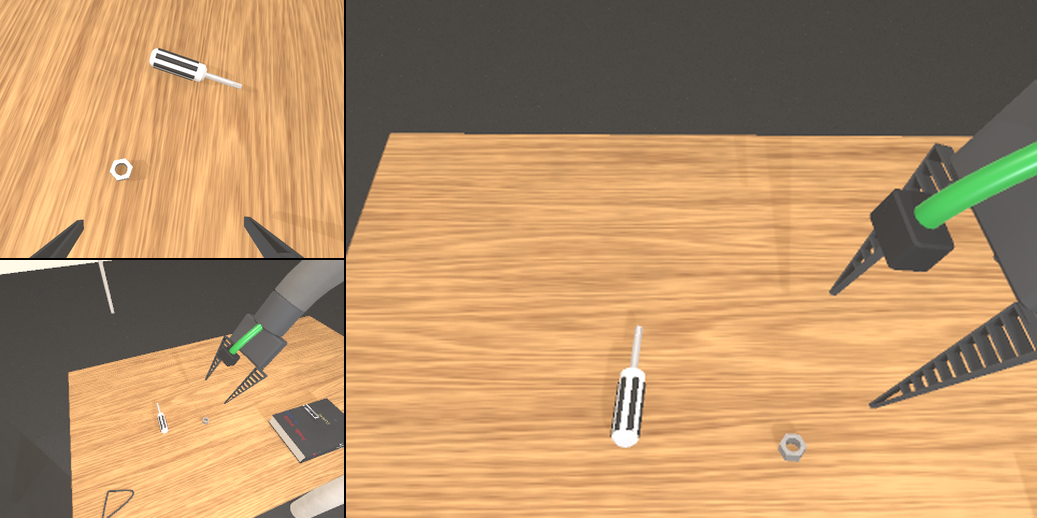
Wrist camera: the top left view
Now determine: the nut @ (x=116, y=164) or the screwdriver @ (x=185, y=67), which is farther from the camera? -> the screwdriver
How far off is the nut @ (x=116, y=164) from the screwdriver @ (x=185, y=67)? -> 11.2 cm
does pixel (x=272, y=99) exceed 15 cm in distance from the camera
Yes or no? -> yes
please estimate depth for pixel (x=20, y=236) -> 15.9 cm
How far away does pixel (x=258, y=24) sit from the point where this was shot? -> 27.7 cm
What depth does the camera see pixel (x=152, y=47) at? -> 23.5 cm
